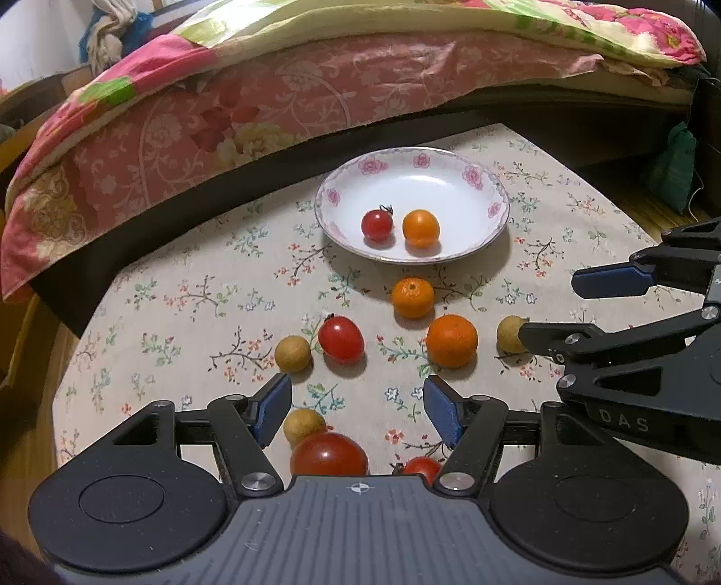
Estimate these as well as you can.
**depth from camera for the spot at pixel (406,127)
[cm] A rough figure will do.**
About 38 centimetres

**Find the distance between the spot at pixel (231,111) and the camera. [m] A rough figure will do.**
About 0.30 metres

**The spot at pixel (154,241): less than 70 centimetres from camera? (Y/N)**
Y

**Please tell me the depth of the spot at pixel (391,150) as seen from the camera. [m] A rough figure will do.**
About 0.36 metres

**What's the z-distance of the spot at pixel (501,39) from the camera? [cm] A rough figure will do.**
About 35 centimetres

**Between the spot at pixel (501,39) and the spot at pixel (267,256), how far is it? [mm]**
About 454 millimetres

